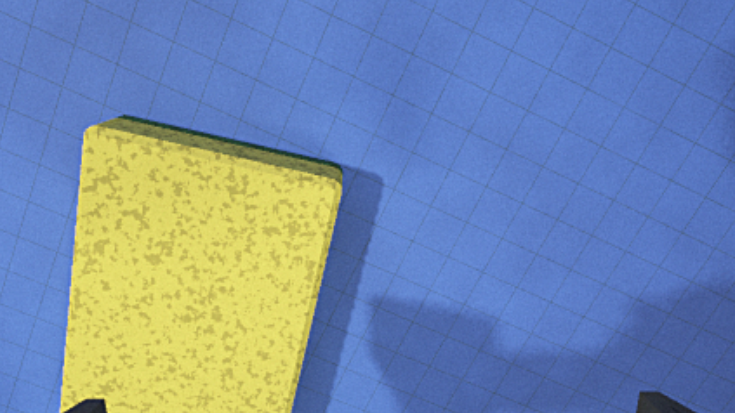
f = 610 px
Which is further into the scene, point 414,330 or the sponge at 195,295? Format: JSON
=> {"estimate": "point 414,330"}
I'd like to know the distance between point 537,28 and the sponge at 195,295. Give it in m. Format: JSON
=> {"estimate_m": 0.127}
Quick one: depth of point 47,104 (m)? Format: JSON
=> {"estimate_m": 0.187}
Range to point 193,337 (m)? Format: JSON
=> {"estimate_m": 0.181}
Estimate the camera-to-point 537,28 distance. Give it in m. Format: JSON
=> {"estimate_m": 0.185}
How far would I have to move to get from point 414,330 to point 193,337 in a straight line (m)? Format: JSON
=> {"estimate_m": 0.074}
